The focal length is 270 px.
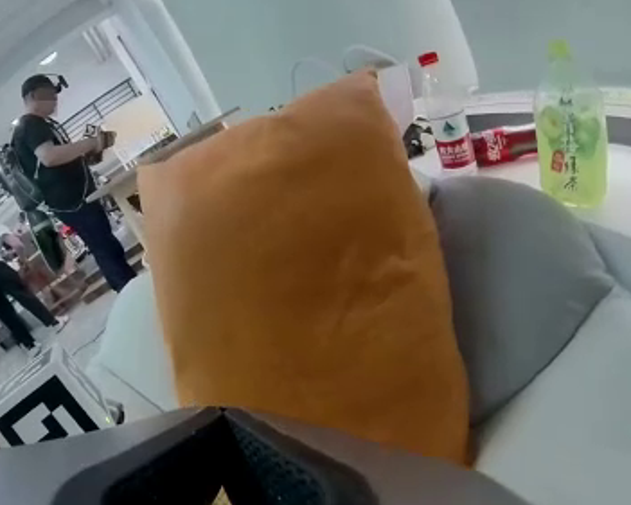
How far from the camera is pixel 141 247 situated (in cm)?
254.2

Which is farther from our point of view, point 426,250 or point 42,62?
point 42,62

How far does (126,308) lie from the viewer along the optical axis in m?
0.40

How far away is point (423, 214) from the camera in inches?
11.75

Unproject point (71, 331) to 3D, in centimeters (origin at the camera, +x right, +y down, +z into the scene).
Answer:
(-205.8, 68.0, 164.9)

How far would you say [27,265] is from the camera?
1.91m

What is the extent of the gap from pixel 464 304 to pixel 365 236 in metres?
0.14

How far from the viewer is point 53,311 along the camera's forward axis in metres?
2.23

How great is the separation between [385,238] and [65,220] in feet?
5.32

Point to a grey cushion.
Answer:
[513,272]

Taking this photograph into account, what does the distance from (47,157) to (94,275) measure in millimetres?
1989

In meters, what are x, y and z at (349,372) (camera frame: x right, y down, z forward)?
(0.039, 0.119, 0.267)

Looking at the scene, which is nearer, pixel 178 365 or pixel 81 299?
pixel 178 365

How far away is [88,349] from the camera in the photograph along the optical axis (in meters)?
1.28

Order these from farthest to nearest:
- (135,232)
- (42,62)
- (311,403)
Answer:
(42,62) > (135,232) > (311,403)

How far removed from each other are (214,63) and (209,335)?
1777mm

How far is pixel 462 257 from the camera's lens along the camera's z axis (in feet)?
1.06

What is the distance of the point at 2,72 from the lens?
1348 millimetres
